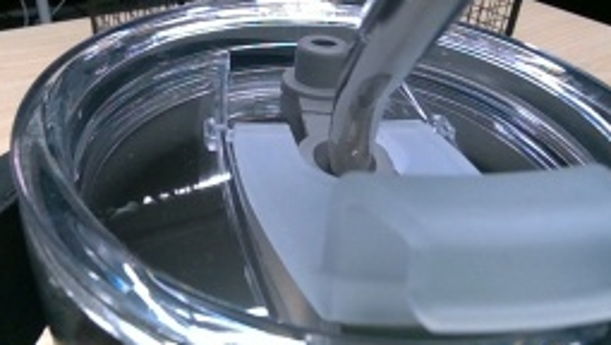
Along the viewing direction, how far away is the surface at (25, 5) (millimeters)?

Somewhere near 1888 millimeters.

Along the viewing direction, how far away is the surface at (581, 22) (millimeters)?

Somewhere near 619 millimeters.

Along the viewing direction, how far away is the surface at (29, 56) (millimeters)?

Somewhere near 450 millimeters.

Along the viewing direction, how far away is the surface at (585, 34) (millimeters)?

Somewhere near 583 millimeters.

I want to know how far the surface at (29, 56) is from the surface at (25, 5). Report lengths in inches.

Straight line: 68.4 inches.

